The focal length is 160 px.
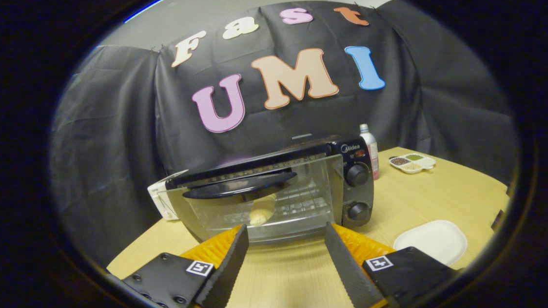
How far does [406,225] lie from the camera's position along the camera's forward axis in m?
0.197

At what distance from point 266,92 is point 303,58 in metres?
0.266

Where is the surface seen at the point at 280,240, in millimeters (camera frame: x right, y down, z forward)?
(9, 177, 245)

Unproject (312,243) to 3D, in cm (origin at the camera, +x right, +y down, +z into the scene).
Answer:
(7.0, 19.2, 24.7)

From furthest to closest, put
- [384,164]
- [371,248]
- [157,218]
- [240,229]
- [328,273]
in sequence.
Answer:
[157,218], [384,164], [328,273], [240,229], [371,248]

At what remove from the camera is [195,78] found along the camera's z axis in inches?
28.86

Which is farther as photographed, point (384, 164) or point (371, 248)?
point (384, 164)

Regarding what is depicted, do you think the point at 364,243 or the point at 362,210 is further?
the point at 362,210

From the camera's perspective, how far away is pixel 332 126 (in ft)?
2.187

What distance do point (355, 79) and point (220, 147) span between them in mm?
763

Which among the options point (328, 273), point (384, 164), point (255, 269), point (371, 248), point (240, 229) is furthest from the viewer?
point (384, 164)

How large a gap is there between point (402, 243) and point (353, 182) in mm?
166

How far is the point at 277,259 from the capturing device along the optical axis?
0.225 m

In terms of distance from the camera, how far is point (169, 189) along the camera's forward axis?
0.231 meters

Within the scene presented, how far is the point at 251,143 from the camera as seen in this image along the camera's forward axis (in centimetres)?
73.9

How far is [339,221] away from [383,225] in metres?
0.106

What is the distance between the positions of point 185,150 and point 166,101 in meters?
0.408

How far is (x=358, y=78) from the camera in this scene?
0.595 m

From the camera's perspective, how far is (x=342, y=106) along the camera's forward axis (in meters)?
0.640

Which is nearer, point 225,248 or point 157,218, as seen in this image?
point 225,248

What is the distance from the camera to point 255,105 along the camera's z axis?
27.24 inches

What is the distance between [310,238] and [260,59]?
813 millimetres

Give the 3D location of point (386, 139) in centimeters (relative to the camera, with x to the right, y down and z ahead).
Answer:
(55.3, -9.5, 64.5)
